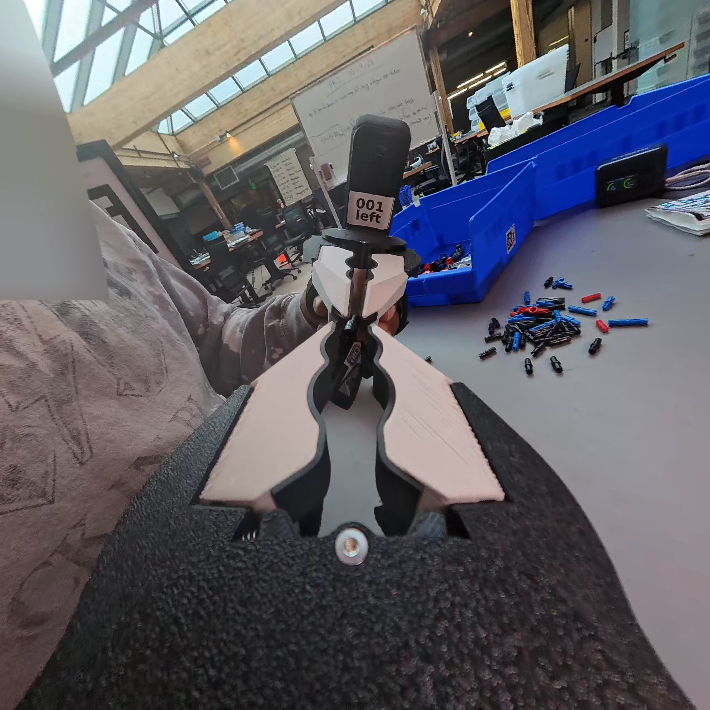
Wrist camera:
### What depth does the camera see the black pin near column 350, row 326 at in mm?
The image puts the black pin near column 350, row 326 at a depth of 148 mm.

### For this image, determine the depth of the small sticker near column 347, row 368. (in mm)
Measured from the camera, the small sticker near column 347, row 368 is 148 mm away.

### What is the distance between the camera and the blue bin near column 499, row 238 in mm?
The z-distance from the camera to the blue bin near column 499, row 238 is 387 mm.

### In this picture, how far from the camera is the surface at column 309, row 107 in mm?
The camera sees the surface at column 309, row 107 at a depth of 2055 mm.

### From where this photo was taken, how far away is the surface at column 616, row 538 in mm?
The surface at column 616, row 538 sits 138 mm from the camera.

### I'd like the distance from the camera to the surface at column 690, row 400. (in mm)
The surface at column 690, row 400 appears at a camera distance of 176 mm.

